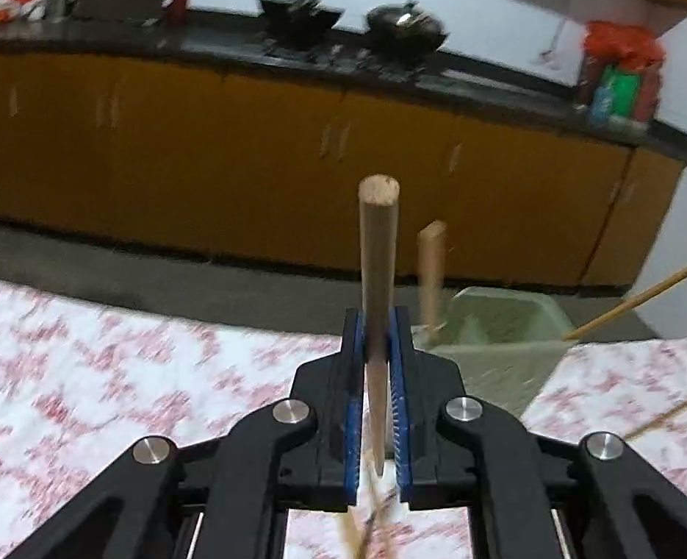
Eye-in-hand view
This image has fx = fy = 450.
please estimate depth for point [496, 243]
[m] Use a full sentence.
The distance from the camera to point [496, 243] is 1.66 meters.
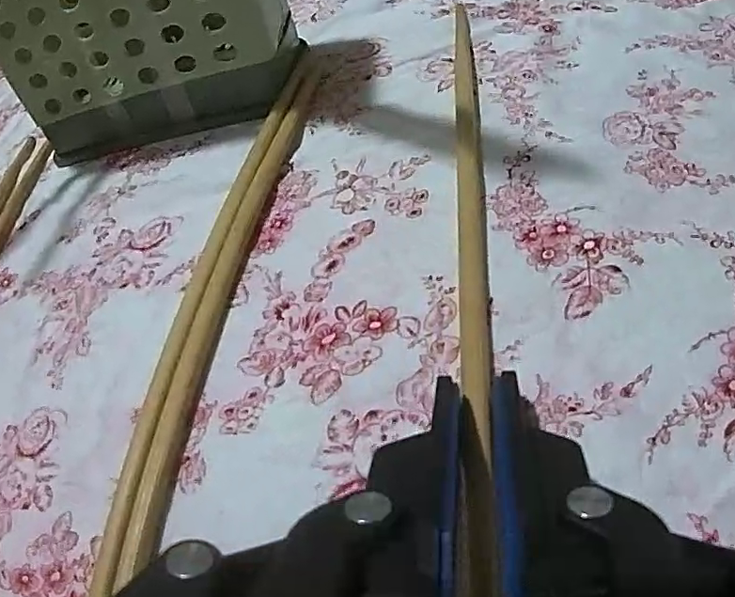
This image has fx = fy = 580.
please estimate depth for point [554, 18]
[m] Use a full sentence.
The distance from the camera to point [554, 18] is 0.23 meters.
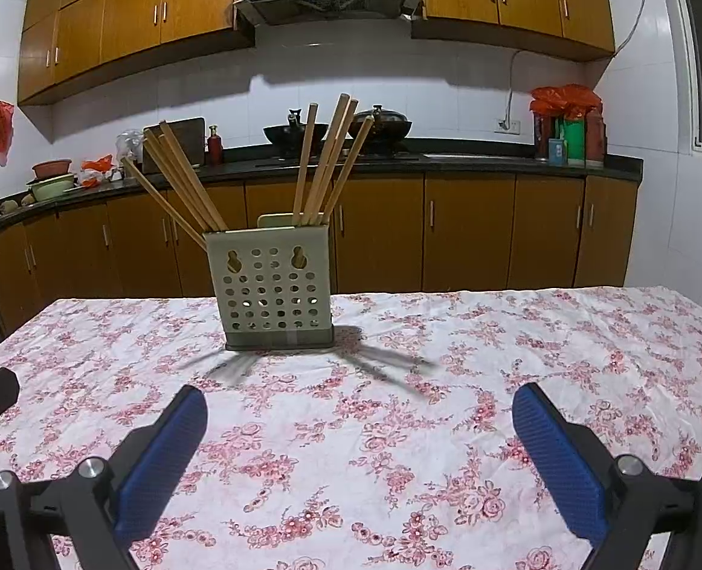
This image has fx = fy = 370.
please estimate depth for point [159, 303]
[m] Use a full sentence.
The distance from the camera to point [159, 303] is 0.54 meters.
